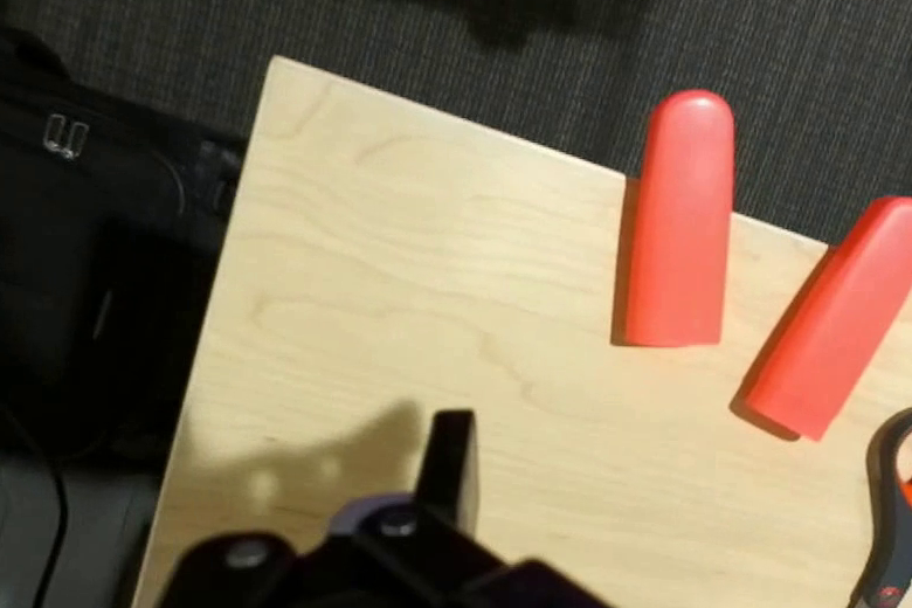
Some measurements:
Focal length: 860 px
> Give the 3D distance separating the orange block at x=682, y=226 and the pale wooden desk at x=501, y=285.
~8.1 centimetres
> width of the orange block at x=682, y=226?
~4.5 centimetres
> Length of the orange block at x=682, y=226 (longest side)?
~10.8 centimetres
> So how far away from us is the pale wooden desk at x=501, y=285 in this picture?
~36.9 centimetres
